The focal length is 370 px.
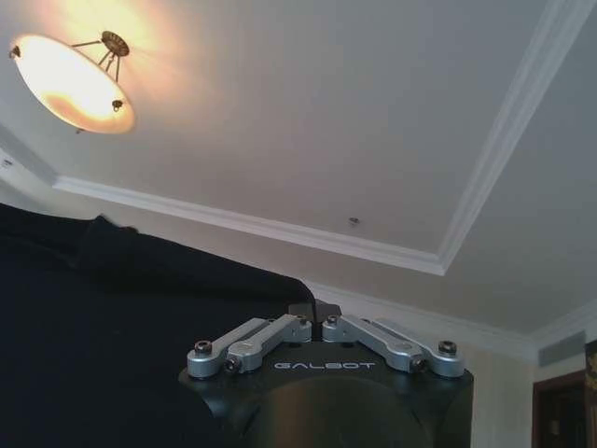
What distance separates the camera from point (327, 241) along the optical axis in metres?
2.478

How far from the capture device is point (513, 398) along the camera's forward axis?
282.4cm

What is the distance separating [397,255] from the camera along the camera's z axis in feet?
7.907
